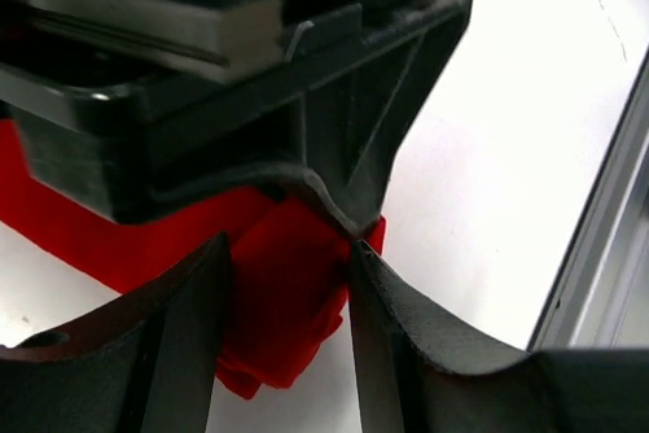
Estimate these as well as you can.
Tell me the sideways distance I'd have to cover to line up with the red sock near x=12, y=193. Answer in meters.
Left: 0.084 m

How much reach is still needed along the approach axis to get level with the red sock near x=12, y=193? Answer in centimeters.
1.4 cm

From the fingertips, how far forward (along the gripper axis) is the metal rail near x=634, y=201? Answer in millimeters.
65 mm

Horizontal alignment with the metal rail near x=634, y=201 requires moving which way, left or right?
Right

